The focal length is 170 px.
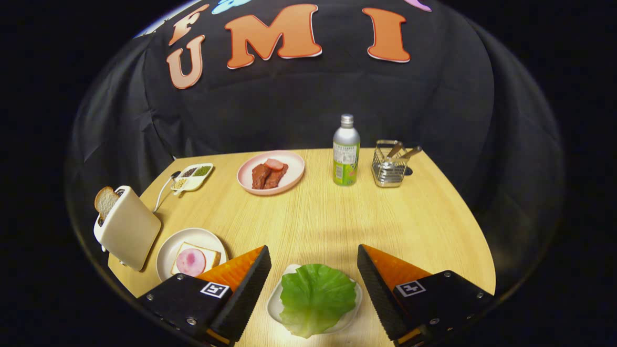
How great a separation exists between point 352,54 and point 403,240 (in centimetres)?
63.1

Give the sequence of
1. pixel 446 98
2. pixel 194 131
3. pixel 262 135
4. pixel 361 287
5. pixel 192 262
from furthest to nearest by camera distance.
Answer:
pixel 194 131 → pixel 262 135 → pixel 446 98 → pixel 192 262 → pixel 361 287

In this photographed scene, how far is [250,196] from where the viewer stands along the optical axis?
0.45m

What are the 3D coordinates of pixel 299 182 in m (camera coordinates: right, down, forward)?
(-0.026, 0.030, 0.474)

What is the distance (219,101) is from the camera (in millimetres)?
665

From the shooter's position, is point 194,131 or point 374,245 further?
point 194,131

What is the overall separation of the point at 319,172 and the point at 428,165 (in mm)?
373

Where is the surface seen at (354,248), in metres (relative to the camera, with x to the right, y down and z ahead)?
(0.084, 0.160, 0.284)

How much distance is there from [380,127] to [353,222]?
0.45 meters

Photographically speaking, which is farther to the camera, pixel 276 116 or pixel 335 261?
pixel 276 116

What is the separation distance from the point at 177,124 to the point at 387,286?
51.35 inches

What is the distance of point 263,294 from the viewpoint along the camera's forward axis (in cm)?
21.9

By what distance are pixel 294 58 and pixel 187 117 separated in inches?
29.62

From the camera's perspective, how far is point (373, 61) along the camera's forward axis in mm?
432

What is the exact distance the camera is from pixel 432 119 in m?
0.51

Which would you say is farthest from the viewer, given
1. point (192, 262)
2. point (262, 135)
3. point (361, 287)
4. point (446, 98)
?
point (262, 135)

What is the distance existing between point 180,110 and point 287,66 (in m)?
0.75

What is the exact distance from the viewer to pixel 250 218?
38.1 centimetres

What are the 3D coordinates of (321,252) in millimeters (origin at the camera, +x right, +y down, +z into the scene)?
(22, 167, 288)

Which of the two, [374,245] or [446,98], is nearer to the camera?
[374,245]

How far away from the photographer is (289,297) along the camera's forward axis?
0.17 metres

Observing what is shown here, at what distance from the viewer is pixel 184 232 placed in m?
0.30

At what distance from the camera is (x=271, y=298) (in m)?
0.21
